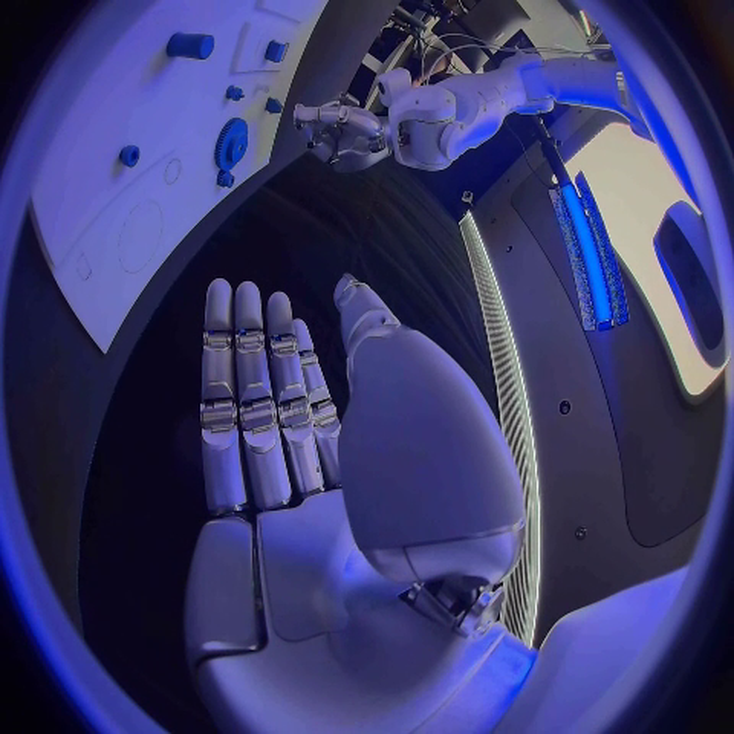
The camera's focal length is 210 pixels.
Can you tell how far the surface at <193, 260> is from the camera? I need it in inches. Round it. 10 inches.
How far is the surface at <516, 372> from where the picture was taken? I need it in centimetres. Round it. 127 centimetres.
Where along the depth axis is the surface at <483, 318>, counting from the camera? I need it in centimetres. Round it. 174 centimetres.
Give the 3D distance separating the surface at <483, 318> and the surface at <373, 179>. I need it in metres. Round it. 1.40 metres.
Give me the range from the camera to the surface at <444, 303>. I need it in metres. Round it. 1.31 metres.
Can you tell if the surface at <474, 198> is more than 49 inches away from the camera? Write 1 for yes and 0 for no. 1
